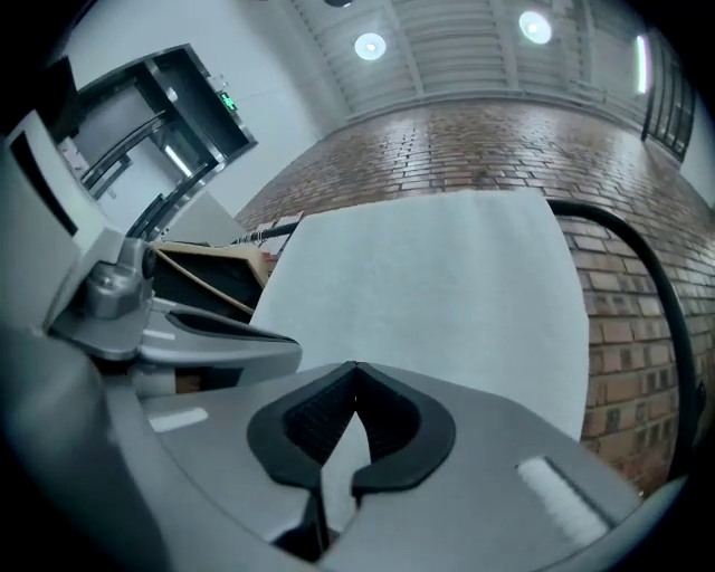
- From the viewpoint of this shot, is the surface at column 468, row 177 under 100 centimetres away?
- Yep.
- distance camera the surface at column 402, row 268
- About 16.2 centimetres.
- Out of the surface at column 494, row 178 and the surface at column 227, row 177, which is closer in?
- Closer: the surface at column 494, row 178
